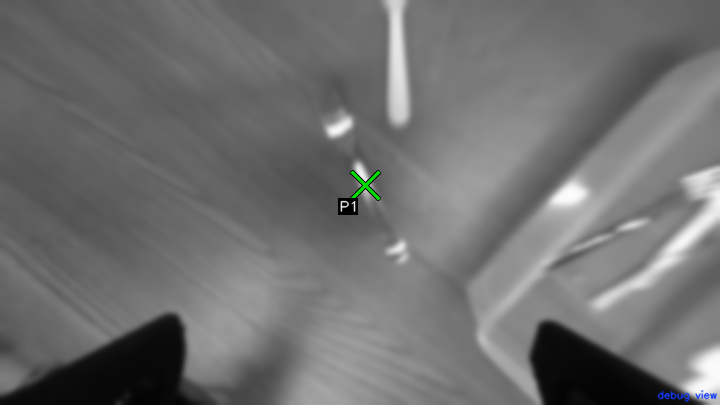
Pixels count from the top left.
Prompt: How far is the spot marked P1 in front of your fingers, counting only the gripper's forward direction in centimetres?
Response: 26.7

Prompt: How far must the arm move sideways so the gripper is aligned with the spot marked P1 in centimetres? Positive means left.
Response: -0.3

